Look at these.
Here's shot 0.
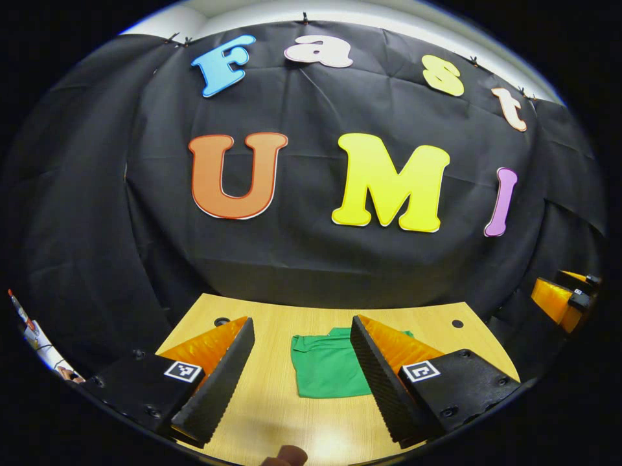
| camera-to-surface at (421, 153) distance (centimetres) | 47.9 |
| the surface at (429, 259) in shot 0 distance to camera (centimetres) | 57.8 |
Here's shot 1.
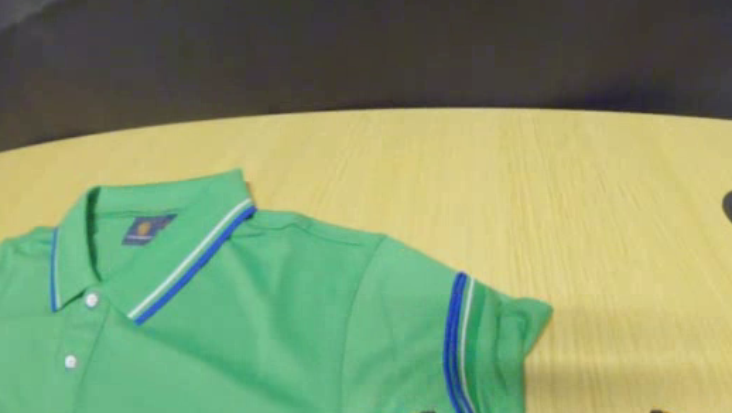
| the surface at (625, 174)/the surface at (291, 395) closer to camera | surface at (291, 395) |
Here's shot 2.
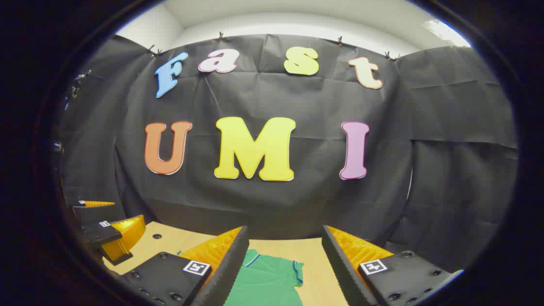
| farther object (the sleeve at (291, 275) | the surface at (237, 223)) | surface at (237, 223) |
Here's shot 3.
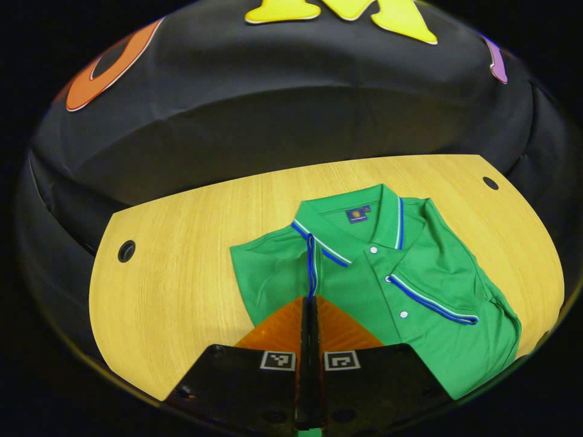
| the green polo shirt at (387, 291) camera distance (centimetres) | 18.3 |
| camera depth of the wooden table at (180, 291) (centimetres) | 21.8 |
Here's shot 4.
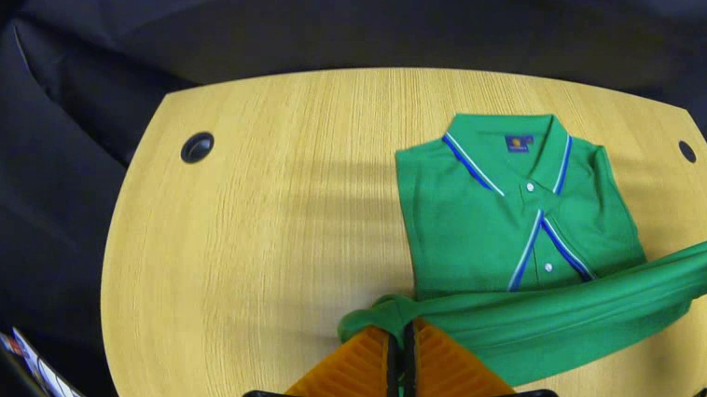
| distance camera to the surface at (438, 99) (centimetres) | 38.4 |
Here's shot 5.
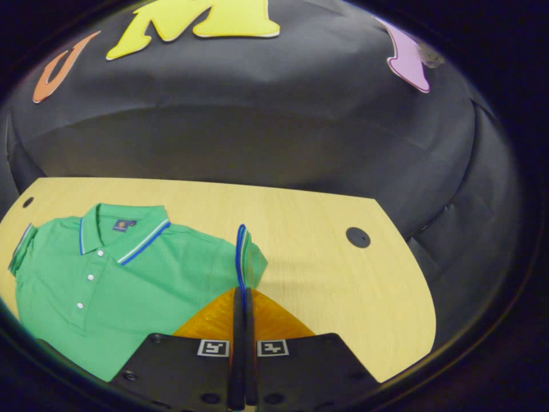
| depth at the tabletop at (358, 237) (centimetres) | 32.4 |
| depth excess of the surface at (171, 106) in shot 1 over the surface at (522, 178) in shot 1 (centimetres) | 13.9 |
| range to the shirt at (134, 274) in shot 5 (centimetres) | 16.7 |
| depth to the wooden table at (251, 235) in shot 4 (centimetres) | 31.9 |
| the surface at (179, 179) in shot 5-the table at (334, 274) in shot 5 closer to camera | table at (334, 274) in shot 5 |
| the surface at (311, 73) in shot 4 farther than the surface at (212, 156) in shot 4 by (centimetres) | 6.3 |
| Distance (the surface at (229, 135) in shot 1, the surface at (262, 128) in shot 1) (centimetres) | 3.2 |
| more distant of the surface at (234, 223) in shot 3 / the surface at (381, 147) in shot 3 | surface at (381, 147) in shot 3 |
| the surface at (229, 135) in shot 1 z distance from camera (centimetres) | 39.6 |
